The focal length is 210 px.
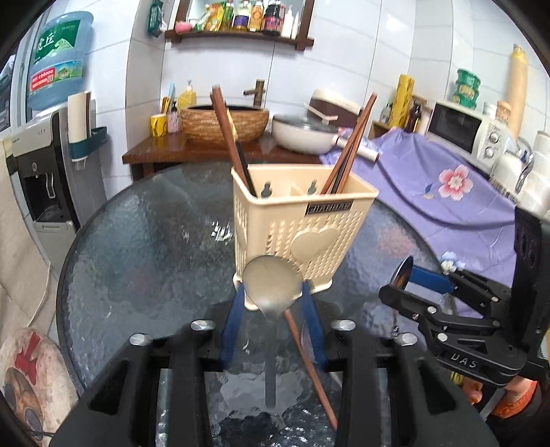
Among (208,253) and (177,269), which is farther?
(208,253)

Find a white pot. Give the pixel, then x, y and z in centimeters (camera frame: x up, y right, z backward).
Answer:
(302, 135), at (33.1, 10.4, -74.6)

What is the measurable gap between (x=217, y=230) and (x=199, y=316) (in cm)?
17.1

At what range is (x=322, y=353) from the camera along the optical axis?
6.8 centimetres

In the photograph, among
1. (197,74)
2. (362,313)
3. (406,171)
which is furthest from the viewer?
(197,74)

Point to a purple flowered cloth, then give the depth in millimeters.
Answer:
[447,206], 606 millimeters

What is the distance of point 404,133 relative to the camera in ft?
2.962

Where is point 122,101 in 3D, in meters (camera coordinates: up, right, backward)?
(0.484, -0.592, -0.559)

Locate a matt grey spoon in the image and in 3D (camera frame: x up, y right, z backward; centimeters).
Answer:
(271, 285), at (-4.0, -0.2, -13.1)

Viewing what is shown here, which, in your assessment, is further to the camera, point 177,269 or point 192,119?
point 192,119

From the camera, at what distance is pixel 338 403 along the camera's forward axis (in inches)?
6.15

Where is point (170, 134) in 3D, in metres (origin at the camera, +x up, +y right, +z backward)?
(0.442, -0.513, -0.889)

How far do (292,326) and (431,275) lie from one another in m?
0.169

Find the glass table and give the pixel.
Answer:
[144,241]

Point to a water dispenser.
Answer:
(44, 172)

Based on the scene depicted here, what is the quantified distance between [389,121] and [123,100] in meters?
1.380

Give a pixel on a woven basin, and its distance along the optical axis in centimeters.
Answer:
(250,124), 74.0 centimeters

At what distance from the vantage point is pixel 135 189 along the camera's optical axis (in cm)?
44.2

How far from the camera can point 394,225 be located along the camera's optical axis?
0.482 meters

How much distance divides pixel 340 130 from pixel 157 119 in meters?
0.877

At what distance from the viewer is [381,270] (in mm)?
341

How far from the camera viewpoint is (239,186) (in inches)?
6.66

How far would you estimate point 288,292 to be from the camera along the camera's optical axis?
12.8cm
